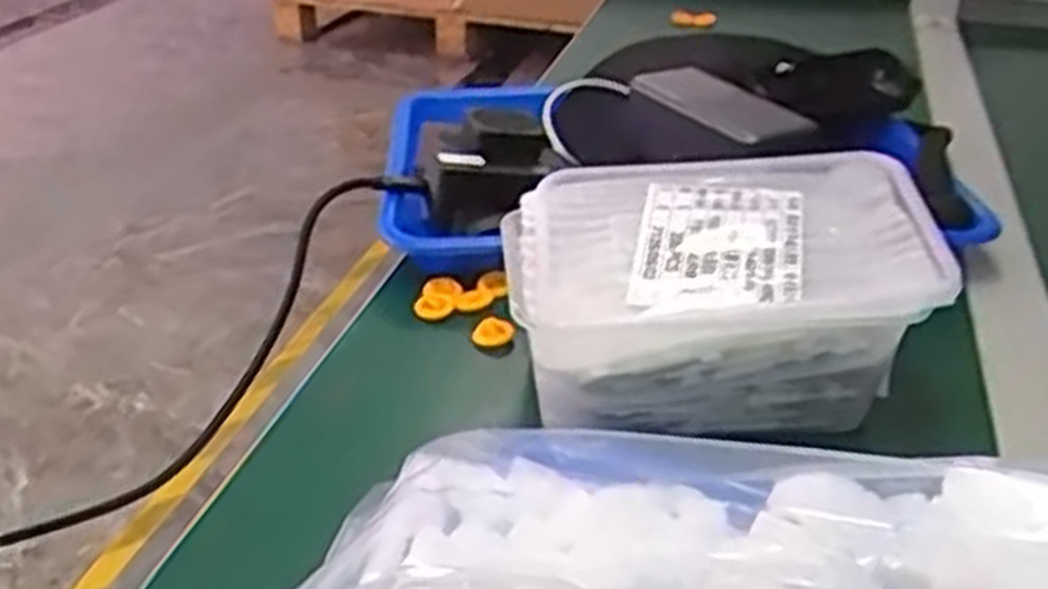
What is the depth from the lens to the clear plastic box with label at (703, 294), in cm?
50.5
